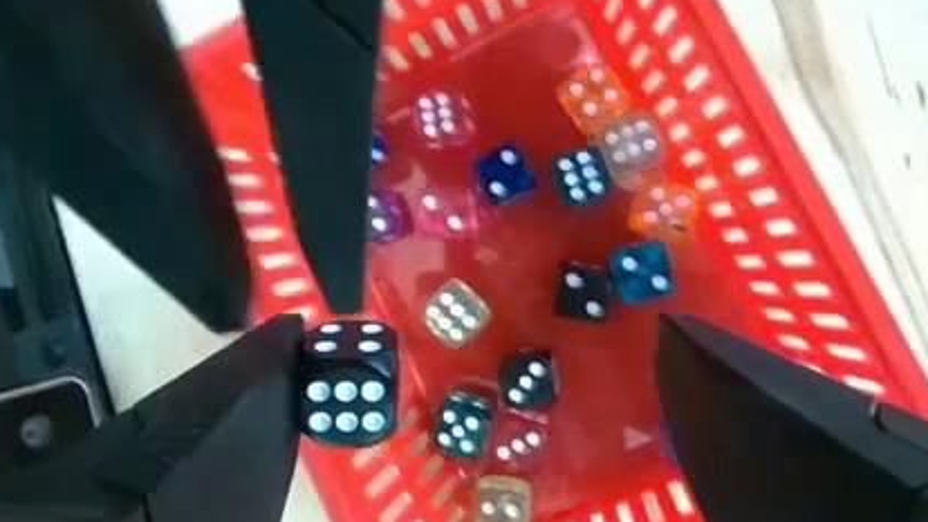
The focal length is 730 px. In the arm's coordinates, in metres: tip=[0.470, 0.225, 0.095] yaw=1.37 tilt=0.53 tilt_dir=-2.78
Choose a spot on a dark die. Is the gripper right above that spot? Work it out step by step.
Dark die: pixel (348, 379)
Where the gripper would land: (555, 312)
Offset right in the picture ≈ -0.017 m
Offset up in the picture ≈ -0.006 m
Picture right, in the arm's axes = (cos(yaw), sin(yaw)) = (cos(1.37), sin(1.37)) = (0.199, 0.980)
Picture up, in the arm's axes = (-sin(yaw), cos(yaw)) = (-0.980, 0.199)
Move = offset right × picture right + offset up × picture up = -0.017 × (0.199, 0.980) + (-0.006) × (-0.980, 0.199) = (0.002, -0.018) m
Goal = tip + move = (0.470, 0.225) + (0.002, -0.018) = (0.472, 0.207) m
Length of the move = √(0.002² + (-0.018)²) = 0.018 m
Lined up (within 0.02 m)? 0.018 < 0.02, so yes
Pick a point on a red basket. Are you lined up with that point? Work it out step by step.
Red basket: pixel (745, 169)
Where the gripper would land: (555, 312)
Offset right in the picture ≈ 0.042 m
Offset up in the picture ≈ 0.031 m
Picture right, in the arm's axes = (cos(yaw), sin(yaw)) = (cos(1.37), sin(1.37)) = (0.199, 0.980)
Picture up, in the arm's axes = (-sin(yaw), cos(yaw)) = (-0.980, 0.199)
Move = offset right × picture right + offset up × picture up = 0.042 × (0.199, 0.980) + 0.031 × (-0.980, 0.199) = (-0.022, 0.047) m
Goal = tip + move = (0.470, 0.225) + (-0.022, 0.047) = (0.448, 0.272) m
Length of the move = √((-0.022)² + 0.047²) = 0.052 m
Lined up (within 0.02 m)? 0.052 ≥ 0.02, so no
